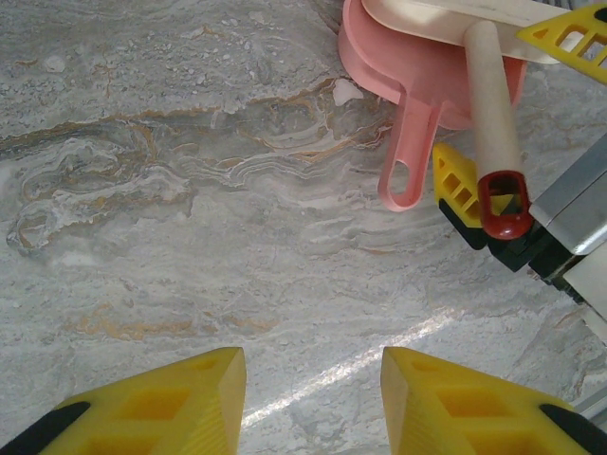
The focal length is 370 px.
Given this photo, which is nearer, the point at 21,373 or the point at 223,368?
the point at 223,368

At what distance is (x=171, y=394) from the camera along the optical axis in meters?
0.07

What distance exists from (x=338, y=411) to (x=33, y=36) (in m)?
0.30

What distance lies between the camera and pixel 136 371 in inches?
8.80

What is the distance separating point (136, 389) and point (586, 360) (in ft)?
1.17

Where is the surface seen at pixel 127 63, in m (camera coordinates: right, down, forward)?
(-0.111, -0.101, 0.226)

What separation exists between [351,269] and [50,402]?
198 millimetres

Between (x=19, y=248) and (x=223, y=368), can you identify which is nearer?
(x=223, y=368)

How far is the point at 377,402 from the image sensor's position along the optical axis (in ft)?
0.85

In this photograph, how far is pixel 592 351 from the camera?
30.1 centimetres

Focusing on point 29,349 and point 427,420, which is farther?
point 29,349

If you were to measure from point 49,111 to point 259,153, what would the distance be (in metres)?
0.12

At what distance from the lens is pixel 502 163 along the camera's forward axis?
17.8cm

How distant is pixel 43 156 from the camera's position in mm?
214

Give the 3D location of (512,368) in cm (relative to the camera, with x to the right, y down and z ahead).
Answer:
(15.8, 10.8, 28.4)

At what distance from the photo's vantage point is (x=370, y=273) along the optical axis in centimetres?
25.9

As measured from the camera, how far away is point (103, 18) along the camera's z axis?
223mm
